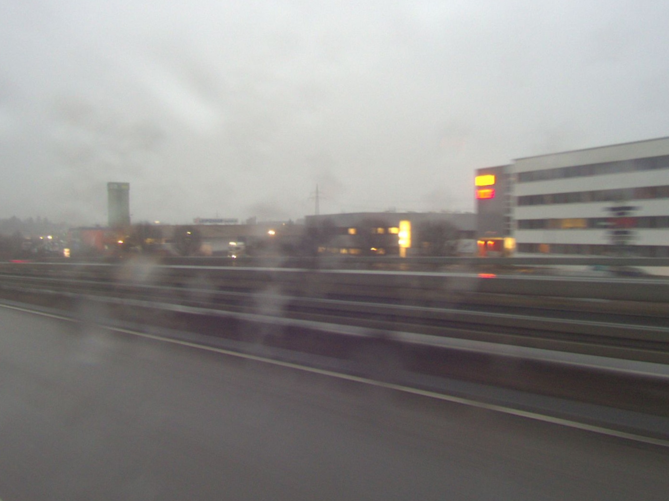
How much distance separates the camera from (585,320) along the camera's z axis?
16.6 ft

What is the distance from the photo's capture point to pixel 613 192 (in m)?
60.4

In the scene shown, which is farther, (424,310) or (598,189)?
(598,189)

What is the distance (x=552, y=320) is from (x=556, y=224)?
67117mm

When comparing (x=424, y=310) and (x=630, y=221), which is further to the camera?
(x=630, y=221)

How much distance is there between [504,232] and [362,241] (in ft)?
105

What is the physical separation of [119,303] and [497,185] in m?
74.4

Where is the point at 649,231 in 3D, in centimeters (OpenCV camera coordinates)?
(3594, -214, 5744)

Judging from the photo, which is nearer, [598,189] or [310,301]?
[310,301]

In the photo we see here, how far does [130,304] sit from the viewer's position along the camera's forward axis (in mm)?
10881

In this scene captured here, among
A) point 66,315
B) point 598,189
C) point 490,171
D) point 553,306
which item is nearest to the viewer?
point 553,306

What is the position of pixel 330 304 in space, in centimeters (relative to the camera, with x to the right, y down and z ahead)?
(-7, 77, 694)

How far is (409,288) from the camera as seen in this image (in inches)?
254

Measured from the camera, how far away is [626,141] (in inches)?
2340

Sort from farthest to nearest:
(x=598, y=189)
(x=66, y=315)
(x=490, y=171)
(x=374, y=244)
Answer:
(x=490, y=171), (x=598, y=189), (x=374, y=244), (x=66, y=315)

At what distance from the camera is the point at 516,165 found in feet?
232

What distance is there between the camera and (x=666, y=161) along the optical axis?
56.1 m

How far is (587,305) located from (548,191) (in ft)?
222

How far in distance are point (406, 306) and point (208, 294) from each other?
12.5 ft

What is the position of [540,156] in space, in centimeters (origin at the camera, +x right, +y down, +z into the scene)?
(2825, -1261, 6772)

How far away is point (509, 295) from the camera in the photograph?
577cm

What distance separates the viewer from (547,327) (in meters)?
5.19

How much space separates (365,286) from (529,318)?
7.56 feet
